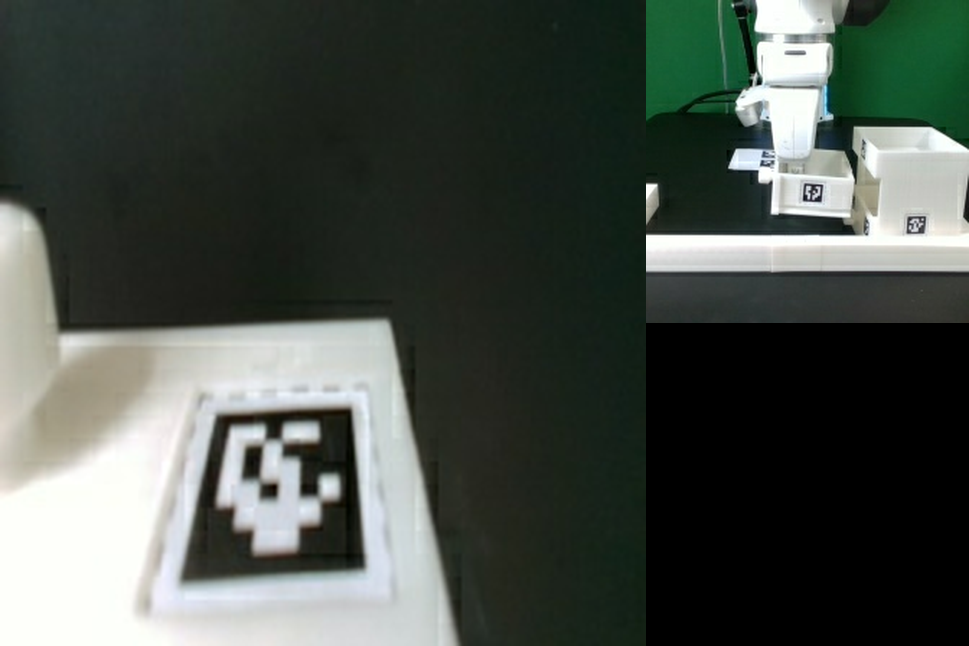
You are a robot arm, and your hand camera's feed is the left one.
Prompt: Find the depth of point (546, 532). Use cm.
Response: 15.6

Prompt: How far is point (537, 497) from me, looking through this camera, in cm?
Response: 15.3

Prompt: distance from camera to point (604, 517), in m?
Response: 0.156

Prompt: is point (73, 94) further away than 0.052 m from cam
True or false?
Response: True

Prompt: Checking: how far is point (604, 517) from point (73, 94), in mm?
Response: 181

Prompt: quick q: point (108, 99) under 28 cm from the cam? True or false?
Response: True

